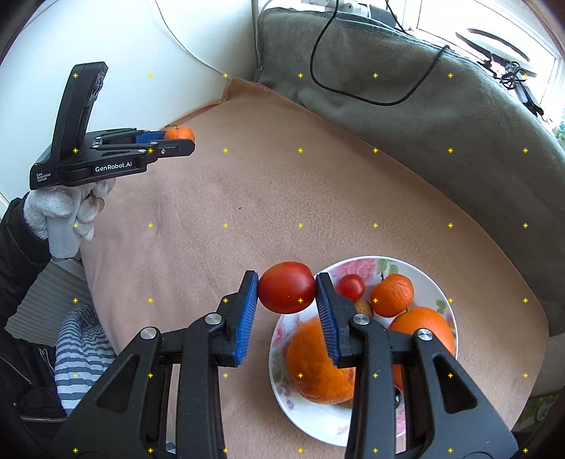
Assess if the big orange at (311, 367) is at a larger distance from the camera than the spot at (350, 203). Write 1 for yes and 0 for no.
0
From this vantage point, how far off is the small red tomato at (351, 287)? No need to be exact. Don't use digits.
seventeen centimetres
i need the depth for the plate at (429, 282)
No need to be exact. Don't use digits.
eighteen centimetres
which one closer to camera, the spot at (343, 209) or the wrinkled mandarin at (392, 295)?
the wrinkled mandarin at (392, 295)
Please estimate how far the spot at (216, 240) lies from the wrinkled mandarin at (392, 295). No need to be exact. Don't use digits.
nineteen centimetres
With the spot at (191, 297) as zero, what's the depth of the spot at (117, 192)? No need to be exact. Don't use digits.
eight centimetres
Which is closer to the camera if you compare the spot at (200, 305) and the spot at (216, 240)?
the spot at (200, 305)
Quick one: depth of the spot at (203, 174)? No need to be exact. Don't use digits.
thirty centimetres
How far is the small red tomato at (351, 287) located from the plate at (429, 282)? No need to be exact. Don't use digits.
nine centimetres
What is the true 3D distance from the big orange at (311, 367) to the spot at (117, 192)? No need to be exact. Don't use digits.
thirty-seven centimetres
